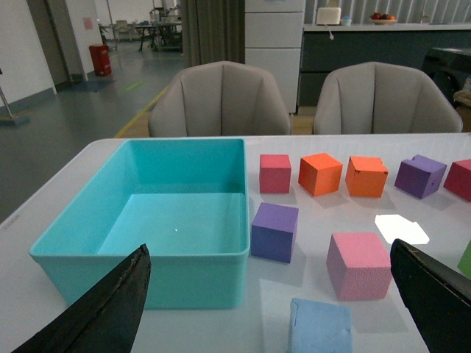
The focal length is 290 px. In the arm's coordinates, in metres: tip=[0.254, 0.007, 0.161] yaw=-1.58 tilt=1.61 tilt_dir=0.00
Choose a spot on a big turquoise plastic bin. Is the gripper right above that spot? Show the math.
Big turquoise plastic bin: at (193, 282)
Where the gripper would land: below the picture
Gap right in the picture ≈ -0.049 m
Gap up in the picture ≈ 0.156 m
Picture right, in the arm's axes = (cos(yaw), sin(yaw)) = (cos(-1.58), sin(-1.58)) = (-0.009, -1.000)
Picture up, in the arm's axes = (-sin(yaw), cos(yaw)) = (1.000, -0.009)
Move = gap right × picture right + gap up × picture up = -0.049 × (-0.009, -1.000) + 0.156 × (1.000, -0.009) = (0.156, 0.048) m
Target = tip + move = (0.254, 0.007) + (0.156, 0.048) = (0.410, 0.055) m
Distance to move = √(0.156² + 0.048²) = 0.163 m
Lined up (within 0.02 m)? 0.163 ≥ 0.02, so no
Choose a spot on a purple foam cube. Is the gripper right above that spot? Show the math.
Purple foam cube: at (274, 230)
Where the gripper would land: below the picture
Gap right in the picture ≈ 0.051 m
Gap up in the picture ≈ 0.239 m
Picture right, in the arm's axes = (cos(yaw), sin(yaw)) = (cos(-1.58), sin(-1.58)) = (-0.009, -1.000)
Picture up, in the arm's axes = (-sin(yaw), cos(yaw)) = (1.000, -0.009)
Move = gap right × picture right + gap up × picture up = 0.051 × (-0.009, -1.000) + 0.239 × (1.000, -0.009) = (0.239, -0.053) m
Target = tip + move = (0.254, 0.007) + (0.239, -0.053) = (0.493, -0.046) m
Distance to move = √(0.239² + (-0.053)²) = 0.245 m
Lined up (within 0.02 m)? 0.245 ≥ 0.02, so no
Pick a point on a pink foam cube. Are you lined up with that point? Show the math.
Pink foam cube: at (358, 265)
Where the gripper would land: below the picture
Gap right in the picture ≈ 0.140 m
Gap up in the picture ≈ 0.175 m
Picture right, in the arm's axes = (cos(yaw), sin(yaw)) = (cos(-1.58), sin(-1.58)) = (-0.009, -1.000)
Picture up, in the arm's axes = (-sin(yaw), cos(yaw)) = (1.000, -0.009)
Move = gap right × picture right + gap up × picture up = 0.140 × (-0.009, -1.000) + 0.175 × (1.000, -0.009) = (0.174, -0.142) m
Target = tip + move = (0.254, 0.007) + (0.174, -0.142) = (0.428, -0.135) m
Distance to move = √(0.174² + (-0.142)²) = 0.225 m
Lined up (within 0.02 m)? 0.225 ≥ 0.02, so no
